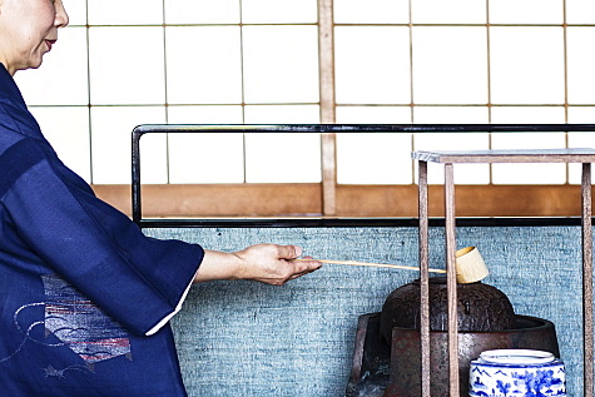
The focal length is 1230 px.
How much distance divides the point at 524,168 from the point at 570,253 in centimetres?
188

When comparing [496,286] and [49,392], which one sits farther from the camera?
[496,286]

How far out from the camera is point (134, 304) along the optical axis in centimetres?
251

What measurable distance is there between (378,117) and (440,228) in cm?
175

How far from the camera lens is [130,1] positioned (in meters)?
5.00

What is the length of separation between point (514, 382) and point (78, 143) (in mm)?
2971

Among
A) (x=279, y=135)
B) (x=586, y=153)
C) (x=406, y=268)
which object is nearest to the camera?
(x=586, y=153)

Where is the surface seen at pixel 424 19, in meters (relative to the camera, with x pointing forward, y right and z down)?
(5.05, 0.52, -0.73)

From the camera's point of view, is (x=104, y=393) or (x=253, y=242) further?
(x=253, y=242)

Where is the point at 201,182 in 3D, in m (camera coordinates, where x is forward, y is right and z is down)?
(5.02, -0.39, -0.07)

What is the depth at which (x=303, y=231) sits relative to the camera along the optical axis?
3.21 meters

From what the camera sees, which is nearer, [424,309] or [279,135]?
[424,309]

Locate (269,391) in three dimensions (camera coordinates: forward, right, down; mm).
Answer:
(3242, -72, 507)

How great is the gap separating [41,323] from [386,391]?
77 centimetres

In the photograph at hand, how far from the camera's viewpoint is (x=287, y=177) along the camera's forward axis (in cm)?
502

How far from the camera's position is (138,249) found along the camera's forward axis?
2556 millimetres

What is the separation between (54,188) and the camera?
2478mm

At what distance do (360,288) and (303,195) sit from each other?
1760mm

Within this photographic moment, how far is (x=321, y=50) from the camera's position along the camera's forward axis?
4.97 metres

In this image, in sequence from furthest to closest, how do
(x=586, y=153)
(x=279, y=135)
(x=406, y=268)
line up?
1. (x=279, y=135)
2. (x=406, y=268)
3. (x=586, y=153)

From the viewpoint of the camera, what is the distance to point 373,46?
5.03 metres

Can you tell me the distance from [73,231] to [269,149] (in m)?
2.60

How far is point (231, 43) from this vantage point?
5.00 meters
